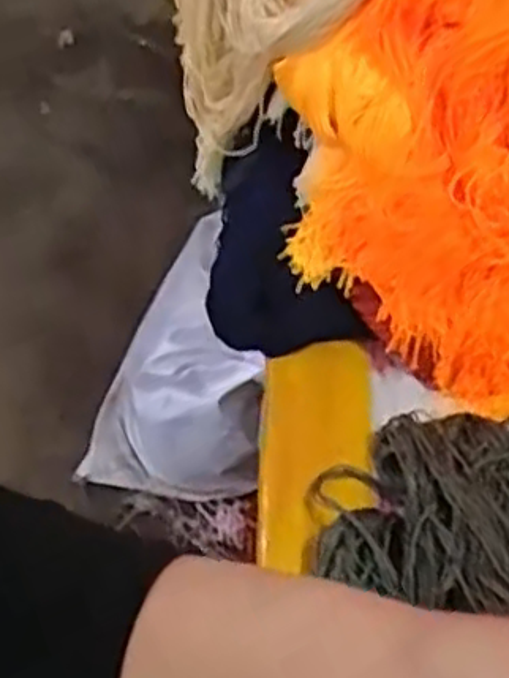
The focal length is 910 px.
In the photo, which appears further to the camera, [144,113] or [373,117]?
[144,113]

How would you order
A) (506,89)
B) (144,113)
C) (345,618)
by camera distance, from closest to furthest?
(345,618), (506,89), (144,113)

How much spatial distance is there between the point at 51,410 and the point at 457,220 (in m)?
0.90

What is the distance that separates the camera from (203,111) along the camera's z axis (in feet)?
2.12

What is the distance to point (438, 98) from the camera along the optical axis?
50.6 centimetres

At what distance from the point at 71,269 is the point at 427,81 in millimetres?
894

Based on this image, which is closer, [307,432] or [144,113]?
[307,432]

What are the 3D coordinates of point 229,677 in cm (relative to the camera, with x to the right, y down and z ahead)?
(-0.7, 9.6, 25.4)

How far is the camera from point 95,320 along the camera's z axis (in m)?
1.33

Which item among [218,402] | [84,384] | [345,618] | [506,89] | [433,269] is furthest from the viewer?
[84,384]

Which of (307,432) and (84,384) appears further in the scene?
(84,384)

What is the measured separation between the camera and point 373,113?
525 mm

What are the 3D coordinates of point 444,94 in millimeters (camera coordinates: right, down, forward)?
(105, -134, 504)

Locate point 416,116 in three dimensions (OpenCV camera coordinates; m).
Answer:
(0.091, -0.125, 0.515)

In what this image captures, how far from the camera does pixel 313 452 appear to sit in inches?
21.45

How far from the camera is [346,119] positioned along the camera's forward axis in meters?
0.53

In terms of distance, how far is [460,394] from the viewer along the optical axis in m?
0.56

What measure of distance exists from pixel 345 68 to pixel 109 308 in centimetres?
84.2

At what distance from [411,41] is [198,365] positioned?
0.61 m

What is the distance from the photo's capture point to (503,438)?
499 mm

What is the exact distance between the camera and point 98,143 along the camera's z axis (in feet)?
5.69

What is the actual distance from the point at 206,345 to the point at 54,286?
0.36 metres

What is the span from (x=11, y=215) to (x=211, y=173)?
74.7cm
